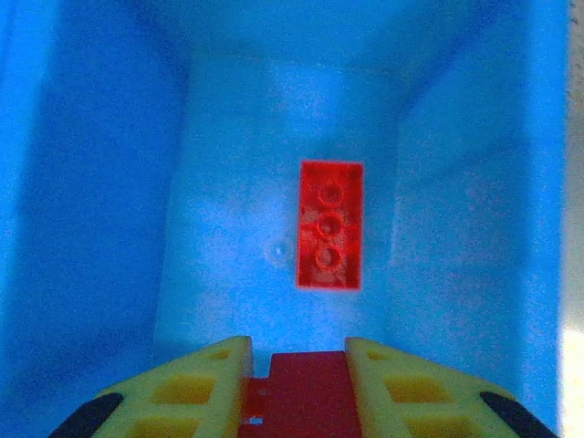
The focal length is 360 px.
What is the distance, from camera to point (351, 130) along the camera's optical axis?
20.2cm

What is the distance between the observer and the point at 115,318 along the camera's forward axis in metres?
0.15

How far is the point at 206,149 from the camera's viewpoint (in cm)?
20.0

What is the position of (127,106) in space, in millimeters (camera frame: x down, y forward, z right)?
(-46, 139, -65)

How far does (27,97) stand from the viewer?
0.09 metres

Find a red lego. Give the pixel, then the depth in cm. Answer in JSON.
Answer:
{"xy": [297, 392], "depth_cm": 7.5}

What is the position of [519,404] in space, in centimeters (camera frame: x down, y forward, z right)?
(3.0, 5.9, 3.8)

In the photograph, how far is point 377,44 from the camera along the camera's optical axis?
0.18 meters

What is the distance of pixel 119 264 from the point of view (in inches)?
5.71

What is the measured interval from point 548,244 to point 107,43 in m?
0.15

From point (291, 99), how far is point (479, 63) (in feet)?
0.34

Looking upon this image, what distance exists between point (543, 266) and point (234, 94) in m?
0.17

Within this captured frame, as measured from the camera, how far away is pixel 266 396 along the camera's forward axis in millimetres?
75

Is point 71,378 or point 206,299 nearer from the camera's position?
point 71,378

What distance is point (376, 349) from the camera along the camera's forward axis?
0.08 m

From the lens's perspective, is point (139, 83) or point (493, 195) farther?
point (139, 83)

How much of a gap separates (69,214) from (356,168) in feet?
0.41

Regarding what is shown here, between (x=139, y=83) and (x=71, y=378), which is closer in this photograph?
(x=71, y=378)
